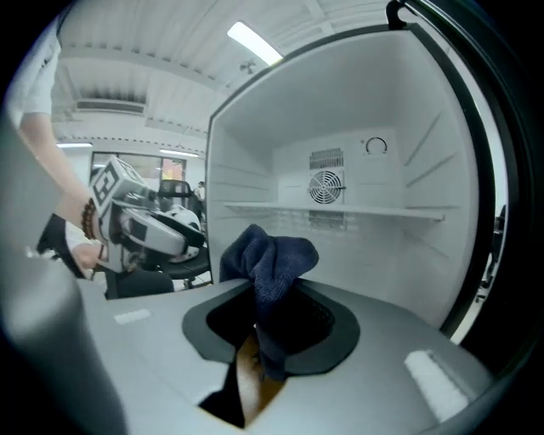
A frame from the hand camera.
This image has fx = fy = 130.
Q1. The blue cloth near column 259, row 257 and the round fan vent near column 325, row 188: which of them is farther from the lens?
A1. I'd go with the round fan vent.

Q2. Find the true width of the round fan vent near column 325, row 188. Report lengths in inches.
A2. It measures about 3.3in.

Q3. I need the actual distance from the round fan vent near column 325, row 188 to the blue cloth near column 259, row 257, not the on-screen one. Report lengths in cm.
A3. 25.6cm or so.

